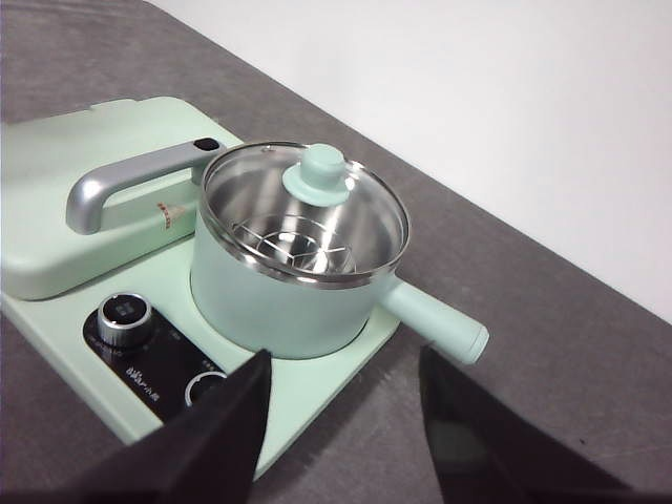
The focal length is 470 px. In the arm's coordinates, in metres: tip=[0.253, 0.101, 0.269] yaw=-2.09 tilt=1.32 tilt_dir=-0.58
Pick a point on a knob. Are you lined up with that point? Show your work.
Knob: pixel (320, 172)
Going straight down, the gripper lands: below the picture
Gap right in the picture: about -0.003 m
Gap up in the picture: about 0.213 m
Picture right, in the arm's axes = (cos(yaw), sin(yaw)) = (cos(-2.09), sin(-2.09)) = (-0.496, -0.868)
Picture up, in the arm's axes = (-sin(yaw), cos(yaw)) = (0.868, -0.496)
Move = gap right * picture right + gap up * picture up = -0.003 * (-0.496, -0.868) + 0.213 * (0.868, -0.496) = (0.186, -0.103) m
Target = tip + move = (0.253, 0.101) + (0.186, -0.103) = (0.439, -0.002) m
Length of the move = sqrt(0.186^2 + (-0.103)^2) = 0.213 m
Lined up (within 0.02 m)? 0.213 >= 0.02, so no
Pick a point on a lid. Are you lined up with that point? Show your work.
Lid: pixel (305, 216)
Going straight down, the gripper lands: below the picture
Gap right in the picture: about -0.003 m
Gap up in the picture: about 0.265 m
Picture right, in the arm's axes = (cos(yaw), sin(yaw)) = (cos(-2.09), sin(-2.09)) = (-0.496, -0.868)
Picture up, in the arm's axes = (-sin(yaw), cos(yaw)) = (0.868, -0.496)
Move = gap right * picture right + gap up * picture up = -0.003 * (-0.496, -0.868) + 0.265 * (0.868, -0.496) = (0.232, -0.129) m
Target = tip + move = (0.253, 0.101) + (0.232, -0.129) = (0.485, -0.028) m
Length of the move = sqrt(0.232^2 + (-0.129)^2) = 0.265 m
Lined up (within 0.02 m)? 0.265 >= 0.02, so no
